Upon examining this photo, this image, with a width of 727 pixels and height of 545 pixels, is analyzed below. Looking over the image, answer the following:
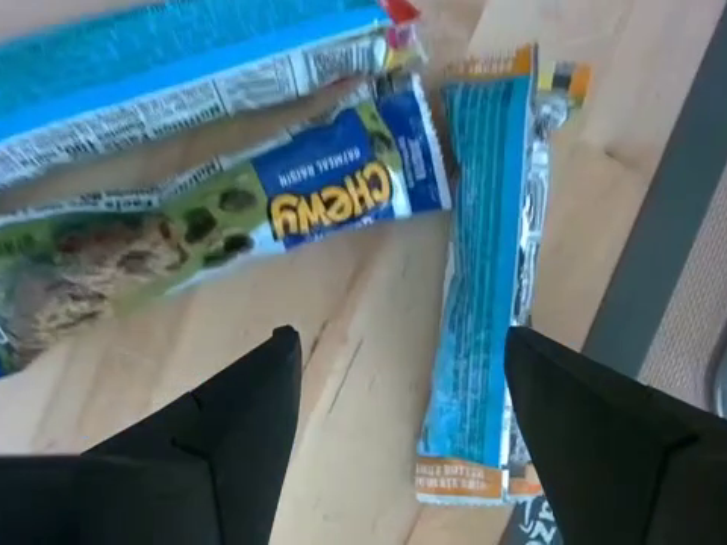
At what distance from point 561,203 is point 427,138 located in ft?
0.178

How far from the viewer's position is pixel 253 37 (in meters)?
0.114

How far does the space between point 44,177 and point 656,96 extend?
7.31 inches

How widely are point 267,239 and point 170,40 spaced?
0.164 feet

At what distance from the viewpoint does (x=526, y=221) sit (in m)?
0.130

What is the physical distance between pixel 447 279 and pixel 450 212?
0.83 inches

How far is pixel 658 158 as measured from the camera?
164mm

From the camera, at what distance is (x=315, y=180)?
12.3 cm

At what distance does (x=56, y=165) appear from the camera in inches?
4.76

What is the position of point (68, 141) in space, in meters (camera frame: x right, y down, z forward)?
(-0.069, -0.031, 0.115)

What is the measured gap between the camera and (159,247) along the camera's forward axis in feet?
0.380

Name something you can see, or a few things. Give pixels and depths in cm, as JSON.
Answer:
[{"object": "near-edge Granola Bars", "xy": [174, 227], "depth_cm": 11.6}]

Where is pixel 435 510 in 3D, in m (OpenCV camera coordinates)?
(0.023, 0.078, 0.161)

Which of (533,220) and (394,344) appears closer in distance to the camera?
(533,220)

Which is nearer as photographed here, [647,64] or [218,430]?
[218,430]

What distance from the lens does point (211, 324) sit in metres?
0.141

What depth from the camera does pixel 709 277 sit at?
6.80 inches
